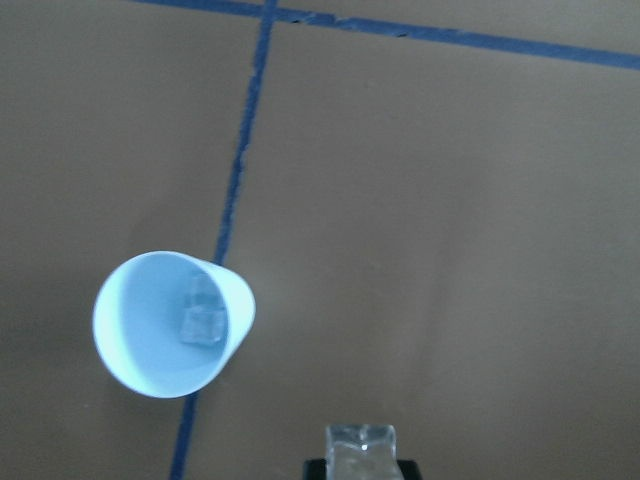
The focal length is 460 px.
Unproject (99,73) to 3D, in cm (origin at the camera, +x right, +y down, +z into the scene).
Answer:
(-16.6, -12.4, 34.6)

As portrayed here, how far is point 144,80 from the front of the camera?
341 millimetres

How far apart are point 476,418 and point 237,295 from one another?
6.88 inches

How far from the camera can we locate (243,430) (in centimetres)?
32.0

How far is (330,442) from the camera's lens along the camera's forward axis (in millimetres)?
147

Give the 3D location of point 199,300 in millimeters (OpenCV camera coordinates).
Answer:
(-85, 43, 323)

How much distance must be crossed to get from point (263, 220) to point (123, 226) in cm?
10.5

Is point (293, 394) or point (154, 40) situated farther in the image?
point (154, 40)

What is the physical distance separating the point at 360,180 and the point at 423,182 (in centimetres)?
4.3

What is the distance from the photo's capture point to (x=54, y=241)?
0.34 m

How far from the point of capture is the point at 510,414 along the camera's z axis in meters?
0.30

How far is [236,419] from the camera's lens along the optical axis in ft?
1.05

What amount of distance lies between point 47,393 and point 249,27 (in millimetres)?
306

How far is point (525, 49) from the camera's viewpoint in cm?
30.8

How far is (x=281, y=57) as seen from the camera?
1.080 ft

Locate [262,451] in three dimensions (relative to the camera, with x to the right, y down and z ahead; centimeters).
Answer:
(-4.0, 14.7, 31.8)

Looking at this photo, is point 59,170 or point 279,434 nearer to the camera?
point 279,434

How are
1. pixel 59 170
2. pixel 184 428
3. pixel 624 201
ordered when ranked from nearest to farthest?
pixel 624 201, pixel 184 428, pixel 59 170

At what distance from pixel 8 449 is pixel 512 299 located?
37.8 centimetres

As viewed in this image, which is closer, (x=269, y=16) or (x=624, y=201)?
(x=624, y=201)

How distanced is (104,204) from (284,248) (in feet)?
0.46

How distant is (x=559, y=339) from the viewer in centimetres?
29.8

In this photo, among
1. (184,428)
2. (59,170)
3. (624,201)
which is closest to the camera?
(624,201)
